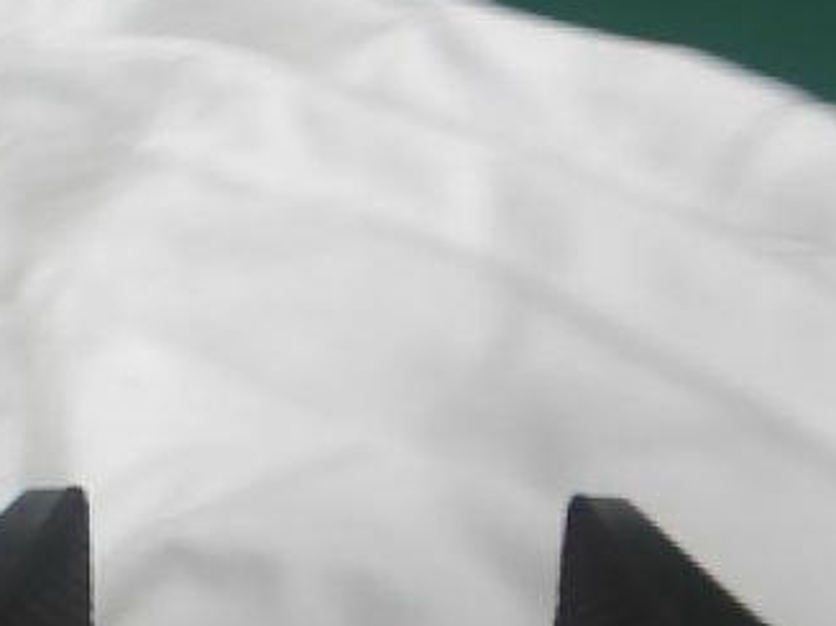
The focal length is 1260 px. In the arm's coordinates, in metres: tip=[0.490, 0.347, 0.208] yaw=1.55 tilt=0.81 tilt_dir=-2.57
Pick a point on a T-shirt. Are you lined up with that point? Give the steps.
T-shirt: at (364, 361)
Going straight down, the gripper lands at: (645, 606)
Offset right in the image ≈ -0.053 m
Offset up in the image ≈ 0.046 m
Image right, in the arm's axes = (cos(yaw), sin(yaw)) = (cos(1.55), sin(1.55)) = (0.021, 1.000)
Image up, in the arm's axes = (-sin(yaw), cos(yaw)) = (-1.000, 0.021)
Move = offset right · image right + offset up · image up = -0.053 · (0.021, 1.000) + 0.046 · (-1.000, 0.021) = (-0.047, -0.052) m
Goal = tip + move = (0.490, 0.347) + (-0.047, -0.052) = (0.443, 0.295) m
Distance to move = √((-0.047)² + (-0.052)²) = 0.070 m
Lined up (within 0.02 m)? 0.070 ≥ 0.02, so no
